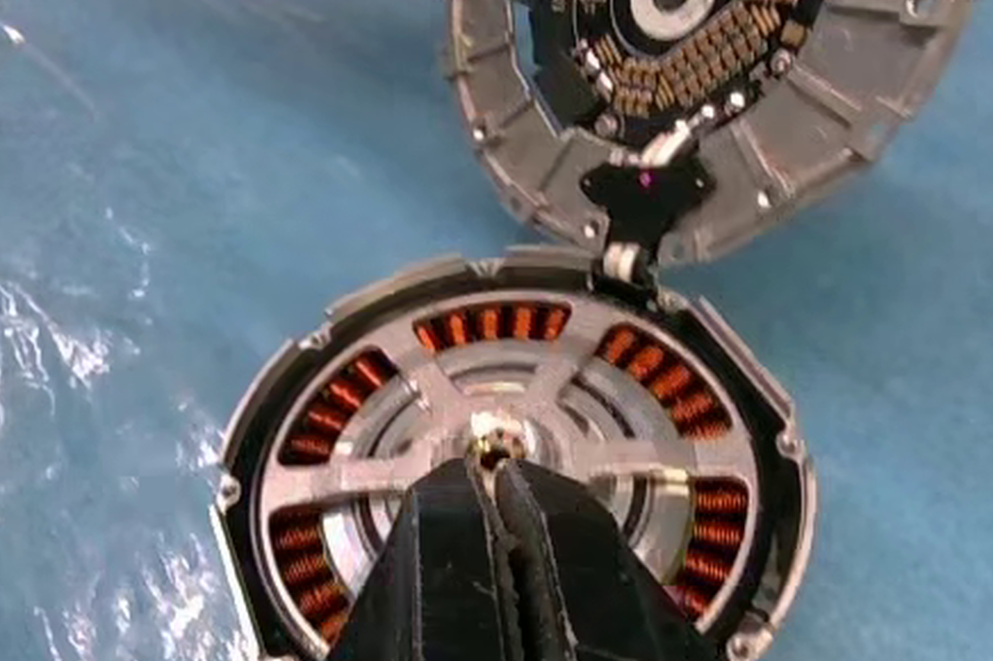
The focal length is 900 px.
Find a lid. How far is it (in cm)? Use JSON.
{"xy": [695, 39], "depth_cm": 15.0}
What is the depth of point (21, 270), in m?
0.236
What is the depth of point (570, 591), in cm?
7.1
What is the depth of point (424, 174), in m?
0.229
